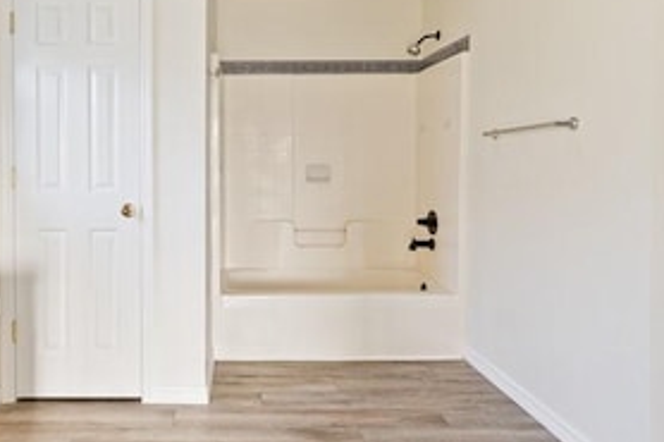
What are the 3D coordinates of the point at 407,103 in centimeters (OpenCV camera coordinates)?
(50, -89, 440)

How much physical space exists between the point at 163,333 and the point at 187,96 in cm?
112

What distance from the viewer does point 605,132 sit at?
89.4 inches

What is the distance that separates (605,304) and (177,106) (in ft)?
6.18

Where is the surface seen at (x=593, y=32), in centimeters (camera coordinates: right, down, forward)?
(92, -71, 230)

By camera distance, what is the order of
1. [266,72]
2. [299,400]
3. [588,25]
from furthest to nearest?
[266,72] → [299,400] → [588,25]

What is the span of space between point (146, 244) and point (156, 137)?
0.51 meters

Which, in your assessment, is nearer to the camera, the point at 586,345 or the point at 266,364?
the point at 586,345

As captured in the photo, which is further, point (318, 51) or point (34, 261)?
point (318, 51)

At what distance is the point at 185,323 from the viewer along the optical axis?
8.93 feet

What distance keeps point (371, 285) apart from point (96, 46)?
242cm

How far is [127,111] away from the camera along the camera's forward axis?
2561 millimetres

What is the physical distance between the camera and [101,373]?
2.68 m

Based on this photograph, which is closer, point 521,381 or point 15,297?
point 15,297

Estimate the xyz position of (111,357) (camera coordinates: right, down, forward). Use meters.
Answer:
(-1.07, 0.64, 2.69)

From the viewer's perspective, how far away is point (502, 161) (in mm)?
3120

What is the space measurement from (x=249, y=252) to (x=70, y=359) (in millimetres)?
1814

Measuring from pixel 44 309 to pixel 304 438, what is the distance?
1313mm

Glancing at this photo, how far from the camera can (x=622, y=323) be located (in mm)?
2252

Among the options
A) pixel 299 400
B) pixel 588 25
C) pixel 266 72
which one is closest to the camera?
pixel 588 25

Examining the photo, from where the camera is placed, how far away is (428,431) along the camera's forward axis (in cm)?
268

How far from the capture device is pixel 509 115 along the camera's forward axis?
3.01 metres

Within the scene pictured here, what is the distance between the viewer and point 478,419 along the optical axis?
284 cm
